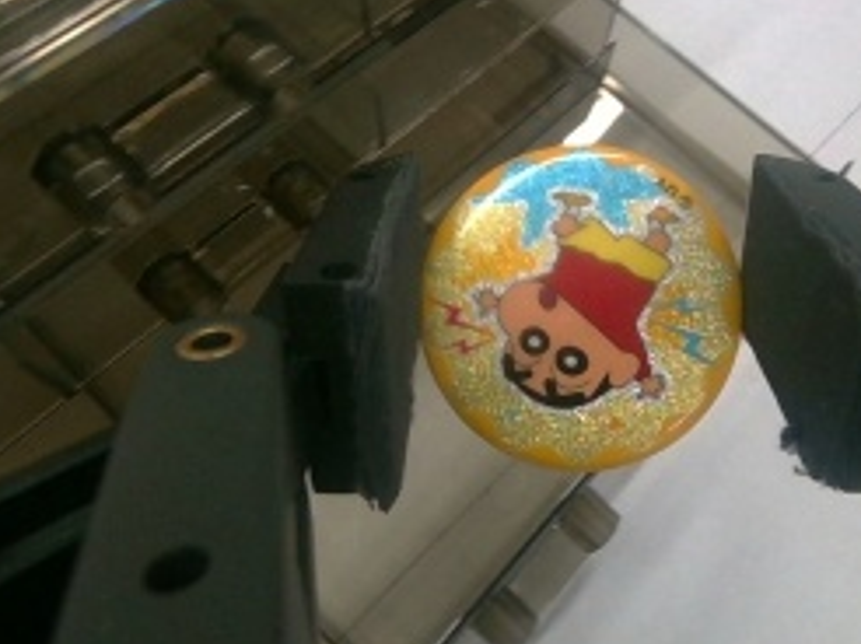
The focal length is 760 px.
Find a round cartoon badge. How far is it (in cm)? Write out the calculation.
Position in the image: (579, 278)
Opposite edges: (582, 152), (582, 470)
Apparent span = 470 - 152 = 318 px
Physical span ≈ 3.9 cm
Distance = focal length · physical span / apparent span = 760 · 3.9 / 318 = 9.3 cm
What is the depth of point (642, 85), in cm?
21.5
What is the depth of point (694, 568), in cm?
16.4
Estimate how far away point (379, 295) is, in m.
0.08
